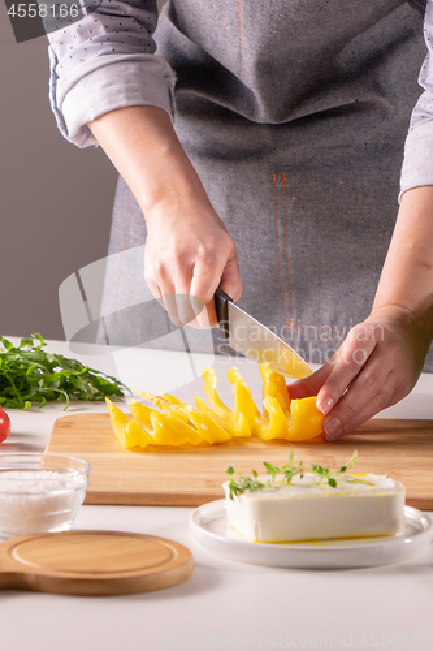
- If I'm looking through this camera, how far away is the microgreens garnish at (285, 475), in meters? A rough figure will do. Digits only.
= 0.64
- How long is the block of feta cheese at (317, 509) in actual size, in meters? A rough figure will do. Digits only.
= 0.10
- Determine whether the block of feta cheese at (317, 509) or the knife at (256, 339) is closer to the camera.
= block of feta cheese
